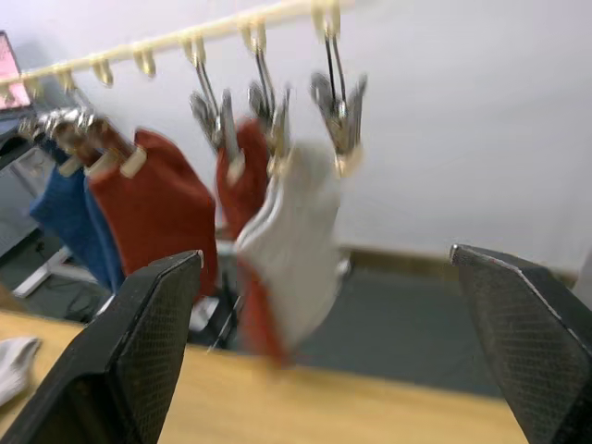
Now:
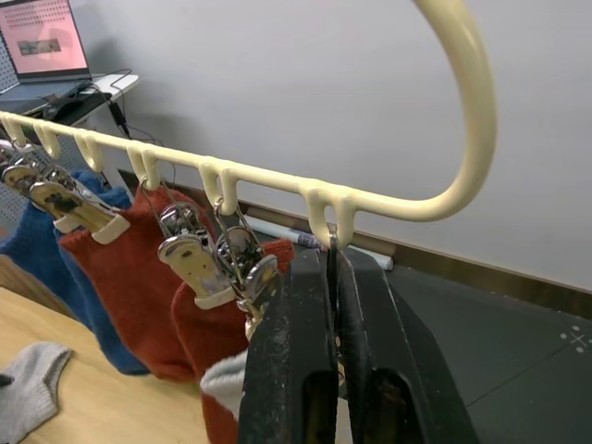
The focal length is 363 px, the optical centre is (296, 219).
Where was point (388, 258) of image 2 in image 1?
[347, 261]
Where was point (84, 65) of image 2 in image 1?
[27, 102]
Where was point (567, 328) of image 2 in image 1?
hidden
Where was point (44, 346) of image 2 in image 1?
[13, 340]
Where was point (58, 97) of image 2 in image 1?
[2, 134]
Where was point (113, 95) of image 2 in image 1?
hidden
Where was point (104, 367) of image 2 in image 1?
hidden
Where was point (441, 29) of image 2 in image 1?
out of view
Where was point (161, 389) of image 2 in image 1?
hidden
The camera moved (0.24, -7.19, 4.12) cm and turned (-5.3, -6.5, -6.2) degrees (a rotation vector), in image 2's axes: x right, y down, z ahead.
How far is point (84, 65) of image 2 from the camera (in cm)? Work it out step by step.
Same point in image 1: (27, 102)
Lens distortion: small
With the camera's turn undone = (27, 102) rotated by (5.3, 6.5, 6.2) degrees = (93, 48)
Disparity in y = 48 − 65 = -17 px
Pixels from centre = 48 − 219 = -171 px
Depth = (focal length × move down − pixels from centre × move ahead) / disparity = (363 × (-7.19) − (-171) × 4.12) / (-17) = (-2609.97 − (-704.52)) / (-17) = -1905.45 / (-17) = 112.1 cm
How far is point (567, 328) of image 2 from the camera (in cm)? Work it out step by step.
Same point in image 1: hidden, so can't triangulate
Depth by eye ≈ 100.3 cm
